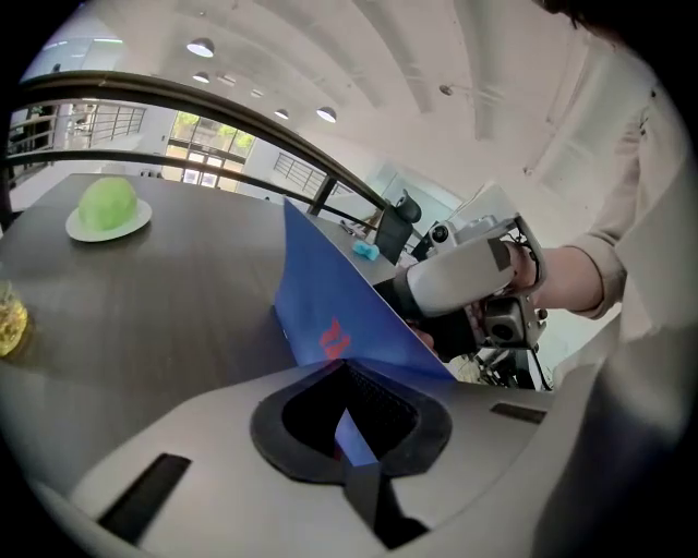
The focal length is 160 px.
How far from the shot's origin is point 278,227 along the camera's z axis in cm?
41.4

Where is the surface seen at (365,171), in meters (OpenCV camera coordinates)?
(0.385, -2.305, 3.193)

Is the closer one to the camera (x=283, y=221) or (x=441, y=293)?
(x=441, y=293)

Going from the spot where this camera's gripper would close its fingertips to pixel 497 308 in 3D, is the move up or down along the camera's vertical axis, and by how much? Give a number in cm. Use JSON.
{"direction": "up", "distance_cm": 2.8}

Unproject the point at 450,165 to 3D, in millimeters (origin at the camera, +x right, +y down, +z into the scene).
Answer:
(1875, -2061, 2366)

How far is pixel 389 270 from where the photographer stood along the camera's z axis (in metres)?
0.674

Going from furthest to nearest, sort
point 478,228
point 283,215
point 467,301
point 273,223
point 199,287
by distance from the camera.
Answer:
point 283,215, point 273,223, point 199,287, point 478,228, point 467,301

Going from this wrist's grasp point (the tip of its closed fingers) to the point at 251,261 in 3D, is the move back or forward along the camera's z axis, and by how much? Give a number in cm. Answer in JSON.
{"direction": "forward", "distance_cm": 14.6}

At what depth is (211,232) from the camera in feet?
0.790

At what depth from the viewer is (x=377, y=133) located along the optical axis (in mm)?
2853

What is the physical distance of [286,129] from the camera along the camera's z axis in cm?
44.8

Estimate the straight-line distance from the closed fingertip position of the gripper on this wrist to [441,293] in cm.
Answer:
7.2

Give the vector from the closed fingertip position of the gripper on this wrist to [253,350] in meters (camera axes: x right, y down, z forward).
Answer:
(-0.108, 0.024, 0.043)

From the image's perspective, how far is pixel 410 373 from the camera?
0.288ft

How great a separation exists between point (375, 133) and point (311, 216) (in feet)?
12.092

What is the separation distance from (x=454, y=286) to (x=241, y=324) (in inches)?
8.01

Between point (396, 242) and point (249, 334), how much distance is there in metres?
1.097

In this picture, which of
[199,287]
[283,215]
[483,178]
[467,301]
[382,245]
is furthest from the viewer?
[483,178]

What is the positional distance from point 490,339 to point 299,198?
2.700 ft

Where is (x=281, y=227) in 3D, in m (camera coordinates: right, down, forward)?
(-0.183, -0.140, 0.428)

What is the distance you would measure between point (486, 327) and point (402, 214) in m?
1.093

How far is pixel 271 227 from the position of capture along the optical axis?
0.389m

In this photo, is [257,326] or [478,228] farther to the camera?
[257,326]

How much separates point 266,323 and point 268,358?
4.6 cm

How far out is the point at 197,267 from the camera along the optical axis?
0.178 m

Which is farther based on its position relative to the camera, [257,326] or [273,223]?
[273,223]

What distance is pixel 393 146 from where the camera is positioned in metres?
2.787
